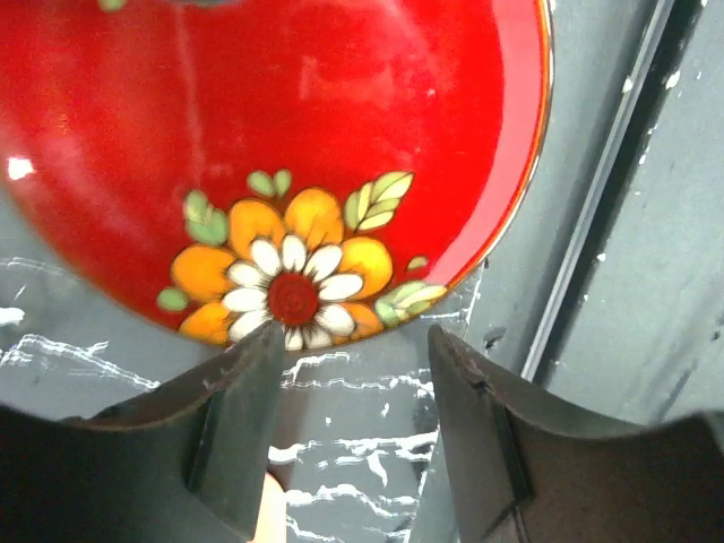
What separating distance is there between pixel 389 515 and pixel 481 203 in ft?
0.594

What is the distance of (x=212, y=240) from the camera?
146 millimetres

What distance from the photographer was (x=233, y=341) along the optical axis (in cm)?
15.6

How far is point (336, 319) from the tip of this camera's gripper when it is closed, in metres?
0.011

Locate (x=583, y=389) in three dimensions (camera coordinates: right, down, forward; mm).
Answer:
(99, 52, 198)

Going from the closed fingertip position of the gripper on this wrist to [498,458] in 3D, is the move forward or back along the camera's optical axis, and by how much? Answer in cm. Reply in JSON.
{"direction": "back", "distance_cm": 7.1}

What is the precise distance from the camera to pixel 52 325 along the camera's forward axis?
0.169 metres

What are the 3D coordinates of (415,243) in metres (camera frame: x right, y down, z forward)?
(0.018, -0.011, 0.149)

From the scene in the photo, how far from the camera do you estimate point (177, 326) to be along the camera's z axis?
15.4 cm

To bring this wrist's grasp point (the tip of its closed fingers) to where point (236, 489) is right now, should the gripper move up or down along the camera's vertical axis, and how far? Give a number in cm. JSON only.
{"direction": "down", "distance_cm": 2.7}

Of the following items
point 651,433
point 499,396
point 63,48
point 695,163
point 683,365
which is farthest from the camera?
point 683,365

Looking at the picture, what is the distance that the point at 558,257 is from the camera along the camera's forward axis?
17.8cm

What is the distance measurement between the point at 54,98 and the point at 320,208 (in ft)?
0.267

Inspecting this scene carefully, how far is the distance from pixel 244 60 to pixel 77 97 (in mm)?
49

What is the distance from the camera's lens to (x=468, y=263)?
0.491ft

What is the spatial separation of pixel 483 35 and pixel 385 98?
0.031 metres

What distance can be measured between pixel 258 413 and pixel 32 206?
9.9cm

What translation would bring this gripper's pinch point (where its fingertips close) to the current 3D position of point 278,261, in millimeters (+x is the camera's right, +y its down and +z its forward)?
(-27, -24, 1)

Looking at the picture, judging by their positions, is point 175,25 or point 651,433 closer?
point 651,433

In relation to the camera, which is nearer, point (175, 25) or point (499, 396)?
point (499, 396)

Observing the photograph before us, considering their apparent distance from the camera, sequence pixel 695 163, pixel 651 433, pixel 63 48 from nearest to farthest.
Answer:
pixel 651 433 < pixel 63 48 < pixel 695 163

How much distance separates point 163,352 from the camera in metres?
0.178

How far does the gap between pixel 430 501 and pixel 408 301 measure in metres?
0.136

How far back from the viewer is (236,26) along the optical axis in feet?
0.394

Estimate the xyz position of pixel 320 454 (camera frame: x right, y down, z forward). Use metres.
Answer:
(-0.021, 0.086, 0.210)

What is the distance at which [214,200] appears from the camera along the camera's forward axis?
0.141m

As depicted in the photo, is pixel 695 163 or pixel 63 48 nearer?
pixel 63 48
